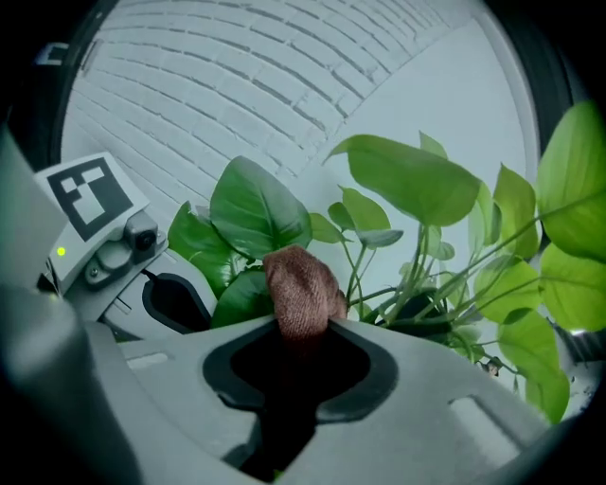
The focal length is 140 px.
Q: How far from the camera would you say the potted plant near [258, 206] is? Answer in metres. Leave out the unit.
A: 0.166
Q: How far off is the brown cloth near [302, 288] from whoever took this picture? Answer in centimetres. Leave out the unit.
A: 8.8
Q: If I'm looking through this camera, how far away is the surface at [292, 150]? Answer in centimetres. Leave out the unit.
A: 30.2
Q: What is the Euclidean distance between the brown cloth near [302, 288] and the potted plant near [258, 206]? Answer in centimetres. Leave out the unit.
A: 11.9
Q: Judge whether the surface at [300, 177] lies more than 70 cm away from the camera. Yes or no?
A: No
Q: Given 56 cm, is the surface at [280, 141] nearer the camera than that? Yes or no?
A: Yes
